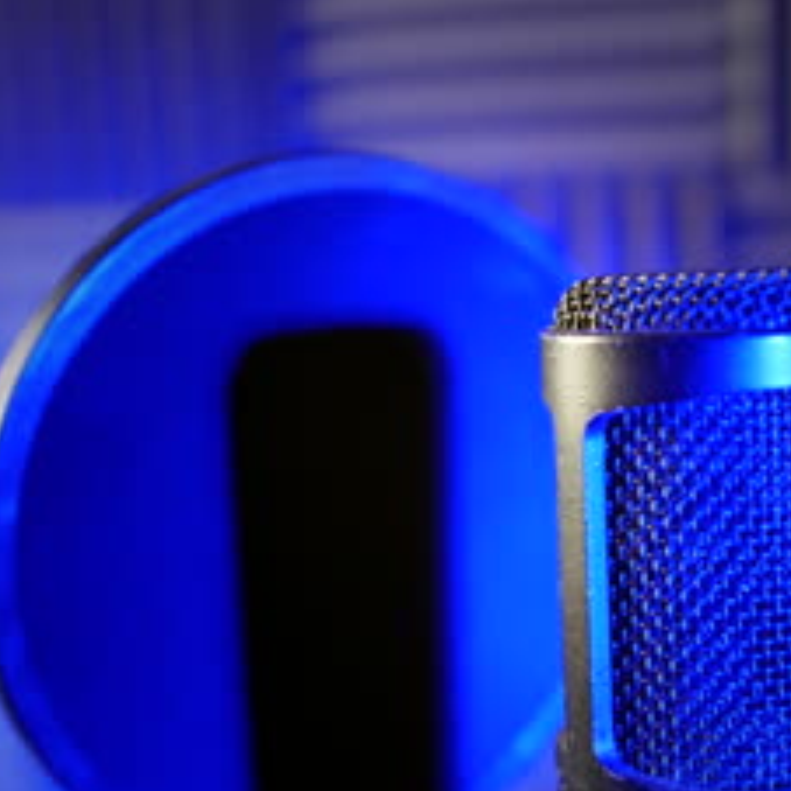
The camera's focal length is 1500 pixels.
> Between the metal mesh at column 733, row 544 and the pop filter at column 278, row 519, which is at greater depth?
the pop filter
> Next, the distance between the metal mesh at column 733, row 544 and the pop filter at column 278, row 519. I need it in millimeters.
118 millimeters
